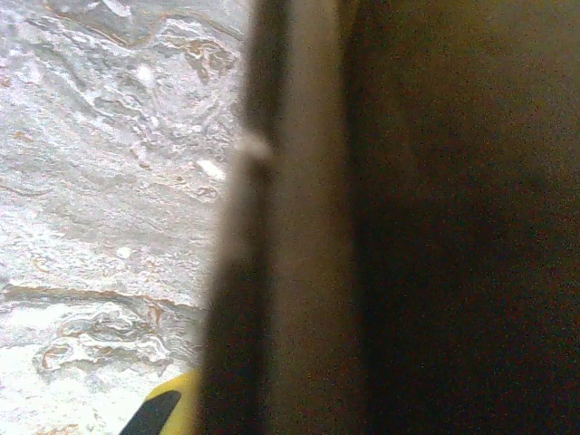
Prompt: If you stretched a string from the point at <132, 105> straight to the point at <197, 351>, how long would it be?
(1) 123 centimetres (2) 41 centimetres (3) 71 centimetres (4) 24 centimetres
Response: 4

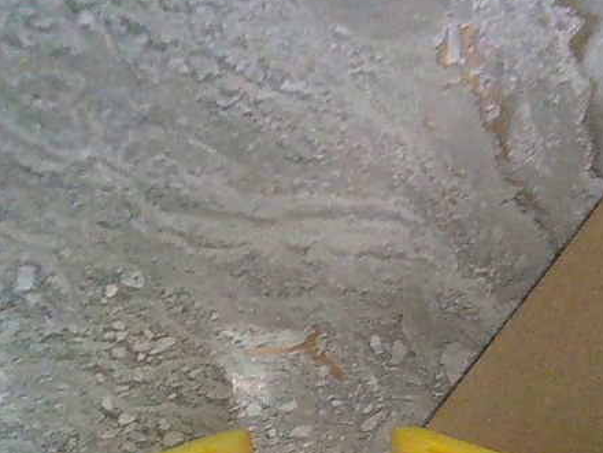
Prompt: If you stretched a string from the point at <425, 265> straight to the point at <584, 120>, how long would it be?
(1) 7 centimetres (2) 4 centimetres (3) 2 centimetres (4) 11 centimetres
Response: 2

